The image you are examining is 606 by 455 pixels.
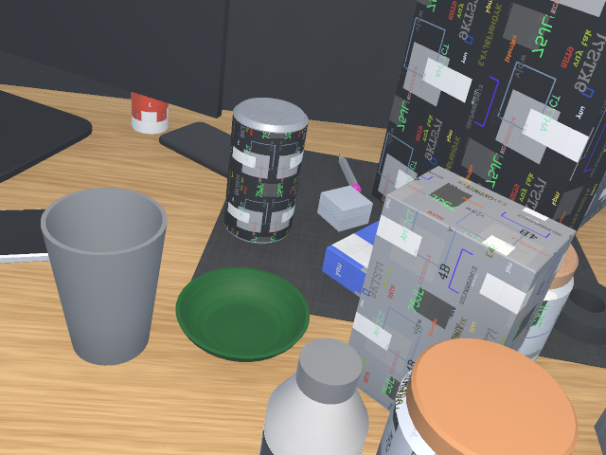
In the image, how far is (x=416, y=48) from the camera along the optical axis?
57.5 cm

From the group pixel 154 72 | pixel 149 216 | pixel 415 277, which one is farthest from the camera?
pixel 154 72

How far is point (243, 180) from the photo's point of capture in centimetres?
53.2

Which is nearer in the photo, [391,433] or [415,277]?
[391,433]

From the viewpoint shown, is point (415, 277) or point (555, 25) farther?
point (555, 25)

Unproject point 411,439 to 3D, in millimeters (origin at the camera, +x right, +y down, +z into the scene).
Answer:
(52, 101, 290)

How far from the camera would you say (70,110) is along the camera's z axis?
0.75m

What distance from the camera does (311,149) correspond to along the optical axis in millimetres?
753

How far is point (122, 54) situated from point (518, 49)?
0.34 meters

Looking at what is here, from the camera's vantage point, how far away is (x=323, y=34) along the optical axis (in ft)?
3.39

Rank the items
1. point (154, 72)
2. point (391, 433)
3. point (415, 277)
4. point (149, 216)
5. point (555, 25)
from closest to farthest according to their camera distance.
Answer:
point (391, 433), point (415, 277), point (149, 216), point (555, 25), point (154, 72)

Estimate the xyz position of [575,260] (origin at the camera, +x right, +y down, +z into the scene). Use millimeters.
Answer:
(198, 24, 440)

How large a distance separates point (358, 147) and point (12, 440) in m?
0.53

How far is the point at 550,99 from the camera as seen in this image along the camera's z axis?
0.47 metres

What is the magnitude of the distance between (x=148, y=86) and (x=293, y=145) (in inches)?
5.81

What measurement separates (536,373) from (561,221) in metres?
0.23

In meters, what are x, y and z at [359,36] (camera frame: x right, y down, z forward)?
(0.097, -0.327, 1.037)

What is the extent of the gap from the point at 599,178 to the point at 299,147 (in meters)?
0.26

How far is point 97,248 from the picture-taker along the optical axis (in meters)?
0.43

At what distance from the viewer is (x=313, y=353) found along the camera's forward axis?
0.29m

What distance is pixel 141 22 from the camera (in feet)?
1.71

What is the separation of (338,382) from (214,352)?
0.538 ft

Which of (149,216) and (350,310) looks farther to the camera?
(350,310)
